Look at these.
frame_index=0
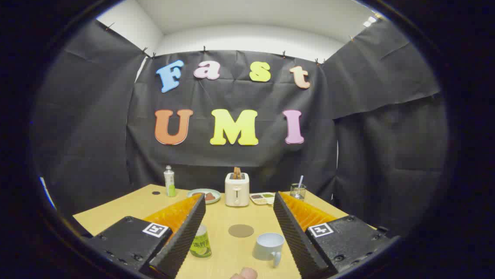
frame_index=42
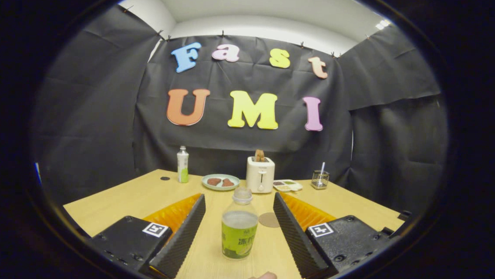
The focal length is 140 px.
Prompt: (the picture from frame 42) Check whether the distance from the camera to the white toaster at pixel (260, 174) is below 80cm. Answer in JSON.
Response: {"result": true}

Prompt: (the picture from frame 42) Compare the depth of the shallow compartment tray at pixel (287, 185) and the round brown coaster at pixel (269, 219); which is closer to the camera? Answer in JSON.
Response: {"result": "round brown coaster"}

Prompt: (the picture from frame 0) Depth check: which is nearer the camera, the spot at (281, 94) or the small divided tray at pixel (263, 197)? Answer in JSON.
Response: {"result": "small divided tray at pixel (263, 197)"}

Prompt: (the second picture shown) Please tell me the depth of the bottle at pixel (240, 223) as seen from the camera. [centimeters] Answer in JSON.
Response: {"result_cm": 16.5}

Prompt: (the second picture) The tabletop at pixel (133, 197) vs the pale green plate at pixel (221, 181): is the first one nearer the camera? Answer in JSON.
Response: {"result": true}

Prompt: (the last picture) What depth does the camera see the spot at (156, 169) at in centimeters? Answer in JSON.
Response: {"result_cm": 84.5}

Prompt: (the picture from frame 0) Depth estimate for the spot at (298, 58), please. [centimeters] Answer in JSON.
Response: {"result_cm": 118.1}

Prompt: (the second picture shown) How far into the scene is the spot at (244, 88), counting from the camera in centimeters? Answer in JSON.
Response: {"result_cm": 96.0}

